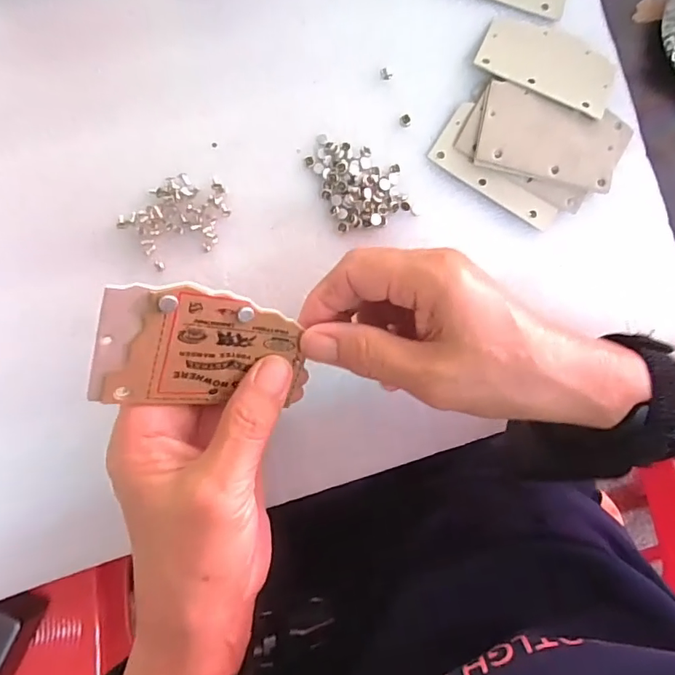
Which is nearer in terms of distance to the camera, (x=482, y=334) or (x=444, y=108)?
(x=482, y=334)

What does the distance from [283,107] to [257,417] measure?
0.616 ft

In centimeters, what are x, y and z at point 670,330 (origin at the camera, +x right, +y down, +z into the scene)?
(21.0, -0.5, 28.2)

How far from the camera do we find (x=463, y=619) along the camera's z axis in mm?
295

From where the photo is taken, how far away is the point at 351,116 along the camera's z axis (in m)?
0.288

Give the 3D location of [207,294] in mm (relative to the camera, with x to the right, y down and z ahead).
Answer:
(-51, -18, 202)

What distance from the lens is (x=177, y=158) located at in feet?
0.942

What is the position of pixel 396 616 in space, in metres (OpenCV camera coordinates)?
(0.038, 0.171, 0.302)

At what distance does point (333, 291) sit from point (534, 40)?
220 mm

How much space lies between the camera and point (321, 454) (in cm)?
29.1

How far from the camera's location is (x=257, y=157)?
0.288 m

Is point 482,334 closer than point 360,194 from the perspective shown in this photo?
Yes

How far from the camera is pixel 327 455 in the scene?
0.291 m

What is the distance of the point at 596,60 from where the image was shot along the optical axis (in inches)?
11.28

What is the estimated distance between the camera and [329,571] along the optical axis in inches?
12.26

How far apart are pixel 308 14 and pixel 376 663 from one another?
391 mm

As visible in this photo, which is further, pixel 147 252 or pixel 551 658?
pixel 147 252

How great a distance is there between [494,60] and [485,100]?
0.027 metres

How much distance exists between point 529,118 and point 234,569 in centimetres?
28.6

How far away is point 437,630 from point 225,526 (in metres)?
0.176

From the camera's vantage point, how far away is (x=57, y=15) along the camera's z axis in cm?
29.0
